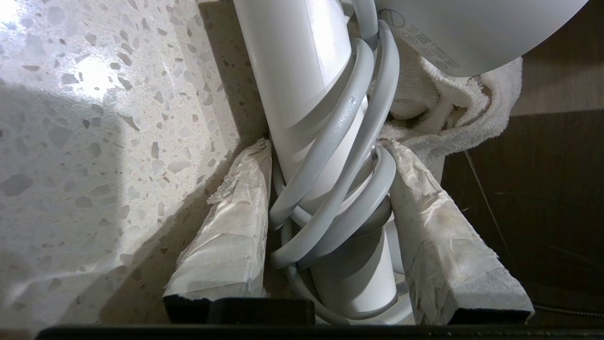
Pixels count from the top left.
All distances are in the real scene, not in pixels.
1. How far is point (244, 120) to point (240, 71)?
22 millimeters
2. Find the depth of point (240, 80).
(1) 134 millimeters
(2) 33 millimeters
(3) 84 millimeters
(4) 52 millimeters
1
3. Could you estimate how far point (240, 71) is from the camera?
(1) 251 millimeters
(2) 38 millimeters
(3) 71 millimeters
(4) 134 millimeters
4
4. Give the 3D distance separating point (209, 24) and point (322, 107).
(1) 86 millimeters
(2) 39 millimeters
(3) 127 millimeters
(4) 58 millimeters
4
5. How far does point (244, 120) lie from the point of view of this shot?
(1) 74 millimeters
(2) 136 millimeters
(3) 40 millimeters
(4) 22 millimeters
2
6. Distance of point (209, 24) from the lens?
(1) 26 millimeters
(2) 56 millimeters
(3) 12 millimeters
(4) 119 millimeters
4
